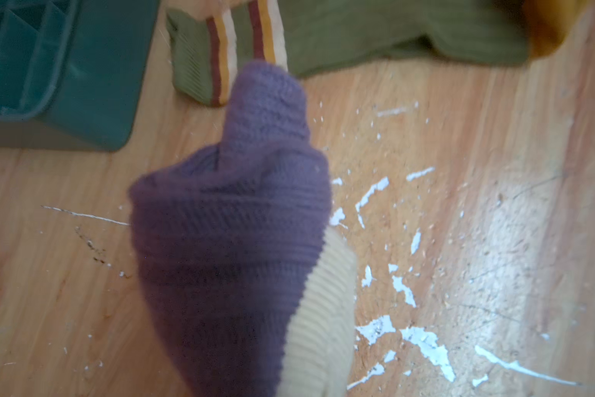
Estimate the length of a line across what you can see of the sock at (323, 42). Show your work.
Actual span: about 26.1 cm
Endpoints: (171, 60), (523, 19)
Span in the image = sqrt((523 - 171)^2 + (60 - 19)^2) = 354 px
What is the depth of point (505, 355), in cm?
15.9
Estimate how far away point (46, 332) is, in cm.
26.6
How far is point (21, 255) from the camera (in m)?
0.294
